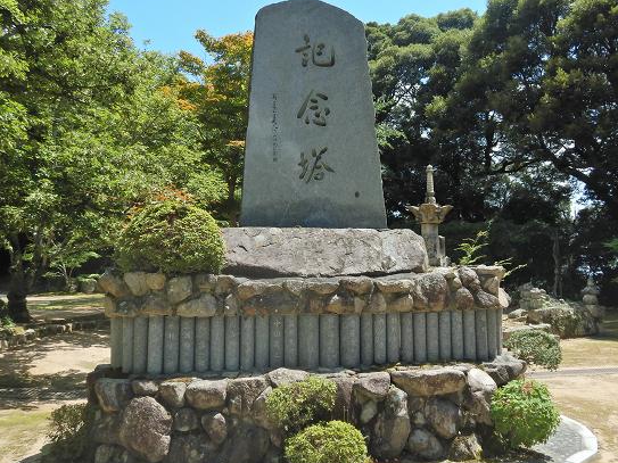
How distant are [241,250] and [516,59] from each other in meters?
21.7

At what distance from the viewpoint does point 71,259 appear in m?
24.4

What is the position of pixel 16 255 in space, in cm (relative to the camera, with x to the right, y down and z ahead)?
(-872, 71, 1677)

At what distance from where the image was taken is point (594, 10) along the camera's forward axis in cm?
2100

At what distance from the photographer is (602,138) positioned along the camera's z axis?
21214mm

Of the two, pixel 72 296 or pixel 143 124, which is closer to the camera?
pixel 143 124

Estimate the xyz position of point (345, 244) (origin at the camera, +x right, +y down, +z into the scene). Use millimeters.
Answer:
(418, 142, 6128)

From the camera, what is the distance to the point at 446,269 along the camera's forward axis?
6249 millimetres

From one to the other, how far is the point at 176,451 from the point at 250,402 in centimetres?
77

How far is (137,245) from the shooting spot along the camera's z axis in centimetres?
544

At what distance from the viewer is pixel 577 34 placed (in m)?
21.6

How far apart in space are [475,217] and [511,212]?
1947 mm

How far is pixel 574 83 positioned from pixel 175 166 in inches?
634

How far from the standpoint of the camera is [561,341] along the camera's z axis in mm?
15735

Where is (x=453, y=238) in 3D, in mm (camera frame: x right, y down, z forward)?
(6823, 321, 25084)

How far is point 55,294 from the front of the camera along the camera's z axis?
33375 mm

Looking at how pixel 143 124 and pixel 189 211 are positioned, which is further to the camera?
pixel 143 124

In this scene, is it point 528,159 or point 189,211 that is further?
point 528,159

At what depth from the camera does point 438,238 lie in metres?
18.1

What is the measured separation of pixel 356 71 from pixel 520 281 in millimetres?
21020

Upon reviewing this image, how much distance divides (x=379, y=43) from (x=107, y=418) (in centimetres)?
2793

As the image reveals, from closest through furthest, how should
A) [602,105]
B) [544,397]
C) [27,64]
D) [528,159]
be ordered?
1. [544,397]
2. [27,64]
3. [602,105]
4. [528,159]

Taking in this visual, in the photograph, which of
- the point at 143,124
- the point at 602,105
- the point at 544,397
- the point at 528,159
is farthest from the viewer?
the point at 528,159
